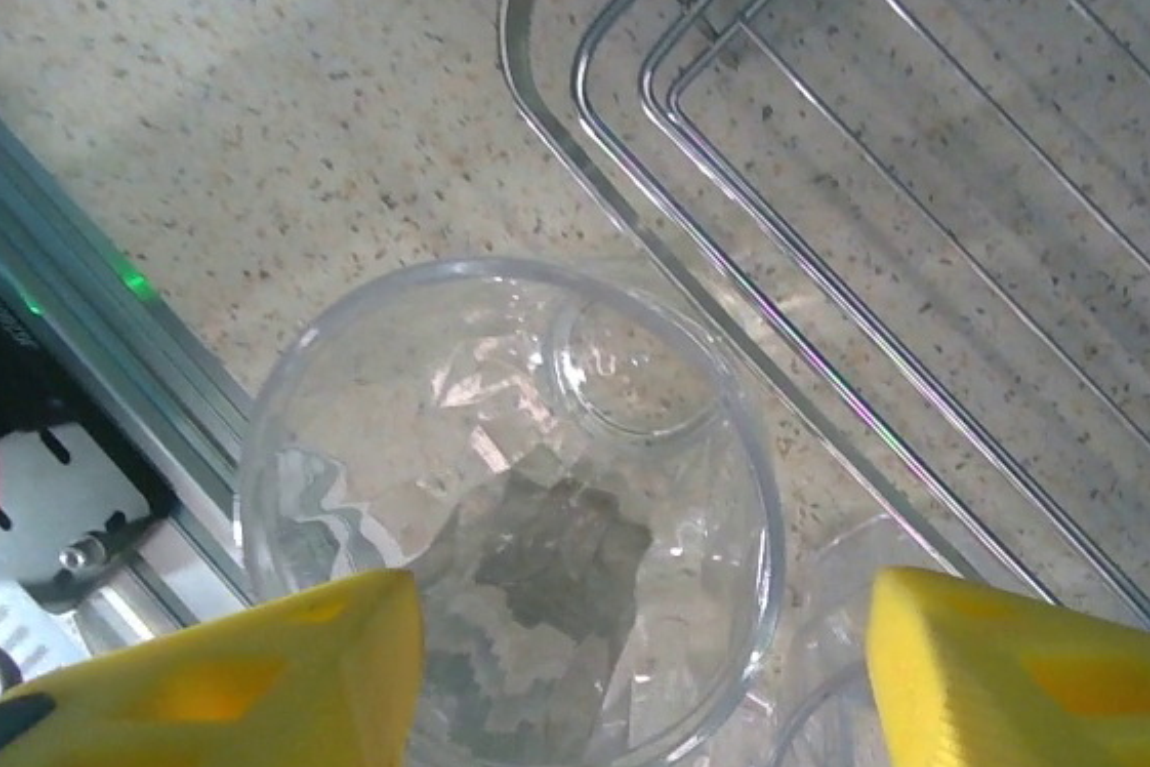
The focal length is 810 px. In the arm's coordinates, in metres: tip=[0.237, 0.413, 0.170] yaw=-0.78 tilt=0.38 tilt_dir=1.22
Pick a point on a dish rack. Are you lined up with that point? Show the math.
Dish rack: at (511, 15)
Going straight down, the gripper lands at: (723, 365)
Error right in the image ~ -0.029 m
Error up in the image ~ 0.079 m
Image right, in the arm's axes = (cos(yaw), sin(yaw)) = (cos(-0.78), sin(-0.78)) = (0.711, -0.703)
Image up, in the arm's axes = (-sin(yaw), cos(yaw)) = (0.703, 0.711)
Move = error right * image right + error up * image up = -0.029 * (0.711, -0.703) + 0.079 * (0.703, 0.711) = (0.035, 0.077) m
Target = tip + move = (0.237, 0.413) + (0.035, 0.077) = (0.272, 0.490) m
Distance to move = sqrt(0.035**2 + 0.077**2) = 0.085 m
Lined up (within 0.02 m)? 0.085 >= 0.02, so no
